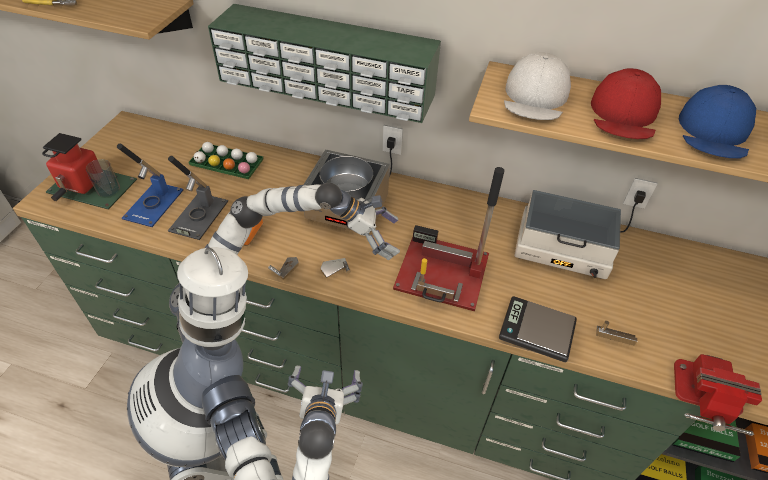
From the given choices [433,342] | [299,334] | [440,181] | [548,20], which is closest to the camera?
[548,20]

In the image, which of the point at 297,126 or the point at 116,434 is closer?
the point at 297,126

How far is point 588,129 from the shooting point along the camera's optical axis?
144.1 cm

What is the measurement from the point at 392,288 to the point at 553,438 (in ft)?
2.62

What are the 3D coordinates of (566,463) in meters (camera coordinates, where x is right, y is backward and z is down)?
(0.667, -2.012, 0.817)

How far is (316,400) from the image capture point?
110.6 centimetres

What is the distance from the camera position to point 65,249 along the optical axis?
2022mm

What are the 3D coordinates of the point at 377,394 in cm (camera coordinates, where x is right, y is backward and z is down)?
(-2.5, -208.2, 58.4)

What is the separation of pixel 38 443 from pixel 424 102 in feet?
6.81

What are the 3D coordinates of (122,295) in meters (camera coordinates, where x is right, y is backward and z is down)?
(-0.975, -2.053, 0.207)

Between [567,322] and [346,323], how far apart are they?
68.4 centimetres

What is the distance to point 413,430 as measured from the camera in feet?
7.25

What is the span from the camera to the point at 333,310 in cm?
176.0

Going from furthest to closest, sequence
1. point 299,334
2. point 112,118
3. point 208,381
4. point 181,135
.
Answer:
point 112,118 → point 181,135 → point 299,334 → point 208,381

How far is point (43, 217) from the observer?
6.209 feet

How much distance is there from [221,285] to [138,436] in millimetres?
520

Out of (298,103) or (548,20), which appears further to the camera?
(298,103)

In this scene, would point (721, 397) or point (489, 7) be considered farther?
point (489, 7)

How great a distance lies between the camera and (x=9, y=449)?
224.3cm

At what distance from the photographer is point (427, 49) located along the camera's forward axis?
5.325 ft

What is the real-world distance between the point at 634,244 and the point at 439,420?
3.112ft

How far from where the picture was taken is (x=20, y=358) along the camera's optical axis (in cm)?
252.1

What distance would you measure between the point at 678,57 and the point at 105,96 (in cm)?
211.6
